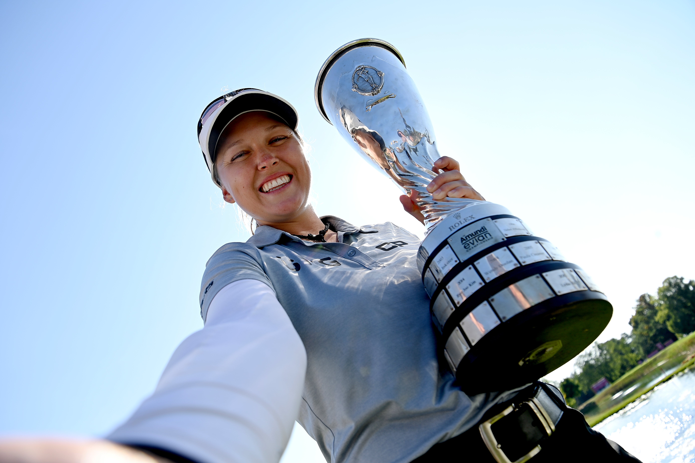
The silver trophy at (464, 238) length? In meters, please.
0.500 m.
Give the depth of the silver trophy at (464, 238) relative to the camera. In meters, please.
0.671 m.
